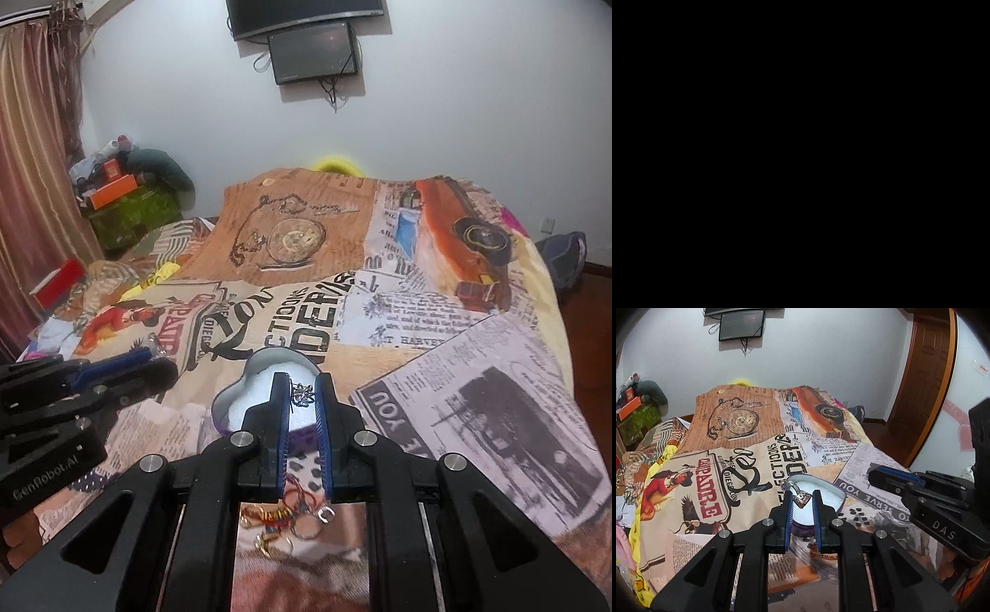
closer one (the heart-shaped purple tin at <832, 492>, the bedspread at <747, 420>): The heart-shaped purple tin
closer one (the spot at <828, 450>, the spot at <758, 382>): The spot at <828, 450>
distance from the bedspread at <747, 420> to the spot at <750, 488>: 37 cm
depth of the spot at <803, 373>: 128 cm
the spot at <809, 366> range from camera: 125 cm
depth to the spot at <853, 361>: 129 cm
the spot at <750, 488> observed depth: 24 cm
